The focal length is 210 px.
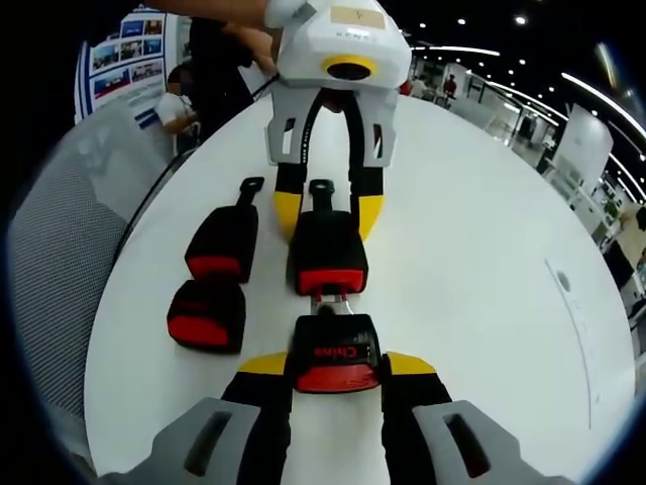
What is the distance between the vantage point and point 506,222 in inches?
9.71

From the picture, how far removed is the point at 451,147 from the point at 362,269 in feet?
1.643

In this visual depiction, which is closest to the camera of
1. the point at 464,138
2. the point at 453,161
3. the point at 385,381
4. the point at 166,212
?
the point at 385,381

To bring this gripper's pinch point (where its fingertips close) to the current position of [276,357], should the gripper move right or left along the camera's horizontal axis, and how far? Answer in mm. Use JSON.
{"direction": "left", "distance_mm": 31}

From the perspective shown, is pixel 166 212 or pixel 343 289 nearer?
pixel 343 289

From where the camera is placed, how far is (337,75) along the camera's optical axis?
0.100 metres

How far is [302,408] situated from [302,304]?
7.5 cm

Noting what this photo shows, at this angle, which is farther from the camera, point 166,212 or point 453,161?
point 453,161

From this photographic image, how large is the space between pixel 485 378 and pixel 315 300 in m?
0.151

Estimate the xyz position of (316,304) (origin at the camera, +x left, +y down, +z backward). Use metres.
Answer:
(0.010, 0.037, -0.145)

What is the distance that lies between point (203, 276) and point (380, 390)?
0.148m

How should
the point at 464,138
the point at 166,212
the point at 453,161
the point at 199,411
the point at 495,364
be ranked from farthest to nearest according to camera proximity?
1. the point at 464,138
2. the point at 453,161
3. the point at 166,212
4. the point at 495,364
5. the point at 199,411

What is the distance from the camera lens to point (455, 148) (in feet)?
1.451

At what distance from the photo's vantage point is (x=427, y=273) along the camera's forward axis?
17.7 centimetres

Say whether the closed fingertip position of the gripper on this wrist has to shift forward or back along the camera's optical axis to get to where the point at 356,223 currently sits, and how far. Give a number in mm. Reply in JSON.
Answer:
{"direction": "forward", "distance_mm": 48}

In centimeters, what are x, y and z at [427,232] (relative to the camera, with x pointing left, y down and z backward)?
(-10.4, -1.9, -21.2)

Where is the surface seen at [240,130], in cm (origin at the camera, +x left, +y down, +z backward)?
(20.8, -27.8, -40.9)

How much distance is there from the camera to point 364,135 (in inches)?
5.79

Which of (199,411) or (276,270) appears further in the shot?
(276,270)

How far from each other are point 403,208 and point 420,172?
120 millimetres

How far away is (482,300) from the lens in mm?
159

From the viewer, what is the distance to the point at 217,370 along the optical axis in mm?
113

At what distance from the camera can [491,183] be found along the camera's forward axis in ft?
1.086

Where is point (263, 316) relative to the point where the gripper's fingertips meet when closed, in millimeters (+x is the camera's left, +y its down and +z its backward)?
(52, -15, -18)

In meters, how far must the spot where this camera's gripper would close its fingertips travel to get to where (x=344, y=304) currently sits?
0.032

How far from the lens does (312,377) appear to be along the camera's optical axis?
0.094 m

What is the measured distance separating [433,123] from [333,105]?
26.28 inches
